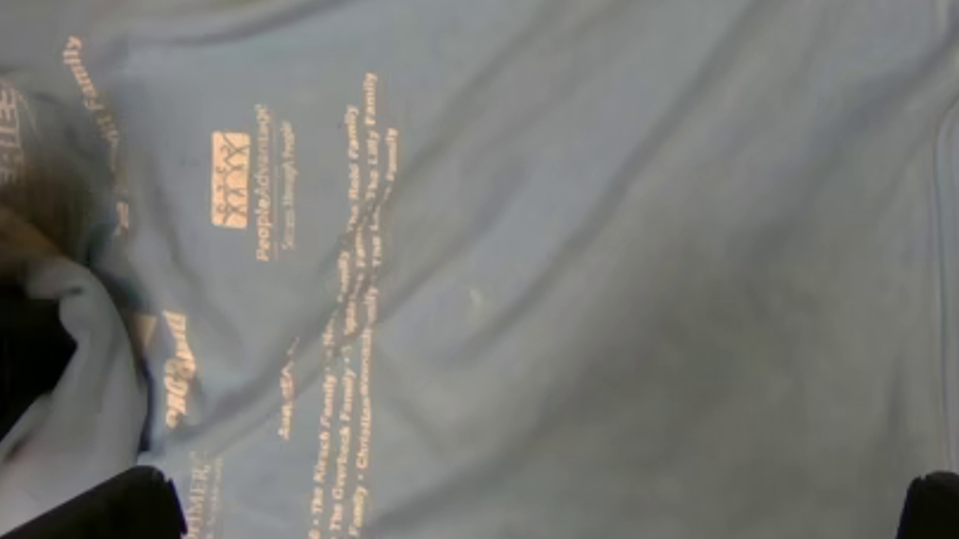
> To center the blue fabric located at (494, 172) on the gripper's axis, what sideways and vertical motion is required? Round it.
The alignment correction needed for the blue fabric located at (494, 172) in the end effector's frame is 2 cm left and 4 cm down.
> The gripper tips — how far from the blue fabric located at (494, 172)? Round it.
The straight-line distance between the gripper tips and the blue fabric located at (494, 172) is 22 cm.
